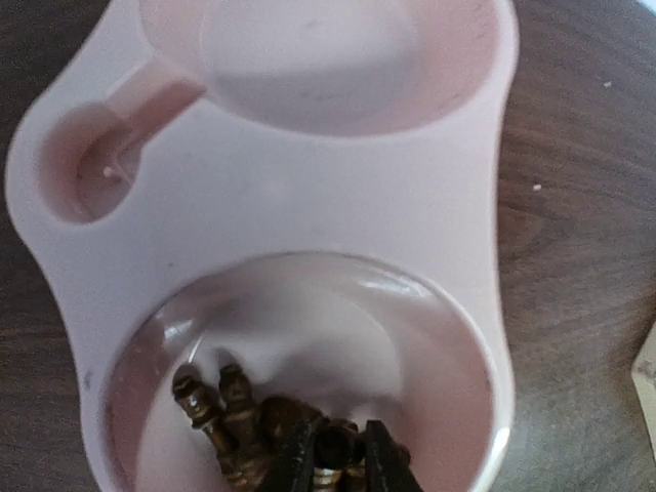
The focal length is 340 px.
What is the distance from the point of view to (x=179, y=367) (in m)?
0.112

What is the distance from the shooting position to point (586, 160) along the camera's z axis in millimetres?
165

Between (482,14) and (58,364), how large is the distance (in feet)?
0.733

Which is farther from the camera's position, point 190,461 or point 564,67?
point 564,67

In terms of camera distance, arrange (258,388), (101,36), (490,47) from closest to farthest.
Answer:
(101,36), (490,47), (258,388)

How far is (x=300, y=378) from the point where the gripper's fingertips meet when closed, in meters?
0.035

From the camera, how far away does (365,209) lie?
0.278 feet

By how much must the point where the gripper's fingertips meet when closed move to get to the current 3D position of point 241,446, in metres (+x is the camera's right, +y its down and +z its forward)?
(-0.036, 0.016, 0.016)

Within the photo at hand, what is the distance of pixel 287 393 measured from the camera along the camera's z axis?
12.2cm

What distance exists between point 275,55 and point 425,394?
0.477 ft

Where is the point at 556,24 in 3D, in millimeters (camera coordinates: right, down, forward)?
(145, -153, 161)

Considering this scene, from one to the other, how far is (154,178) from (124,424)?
73 millimetres

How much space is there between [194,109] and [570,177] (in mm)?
189

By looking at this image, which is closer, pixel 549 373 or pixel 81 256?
pixel 81 256

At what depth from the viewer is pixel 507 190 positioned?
0.499ft

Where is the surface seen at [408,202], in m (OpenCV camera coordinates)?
(0.018, -0.014, 0.087)

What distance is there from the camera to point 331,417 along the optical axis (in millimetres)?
124

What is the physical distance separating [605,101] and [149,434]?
0.307m

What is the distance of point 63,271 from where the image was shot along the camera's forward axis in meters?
0.069

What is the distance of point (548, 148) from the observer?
158 mm

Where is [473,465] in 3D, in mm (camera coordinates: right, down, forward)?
(47, 72, 97)

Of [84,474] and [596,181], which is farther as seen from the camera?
[596,181]

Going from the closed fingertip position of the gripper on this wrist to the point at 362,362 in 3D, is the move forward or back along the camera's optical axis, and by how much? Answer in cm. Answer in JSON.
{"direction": "forward", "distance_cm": 3.5}

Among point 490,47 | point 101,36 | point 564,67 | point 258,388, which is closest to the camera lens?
point 101,36

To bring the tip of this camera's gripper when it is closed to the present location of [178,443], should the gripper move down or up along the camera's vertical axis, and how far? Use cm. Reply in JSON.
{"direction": "down", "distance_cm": 1.8}

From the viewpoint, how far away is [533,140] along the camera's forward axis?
0.510 feet
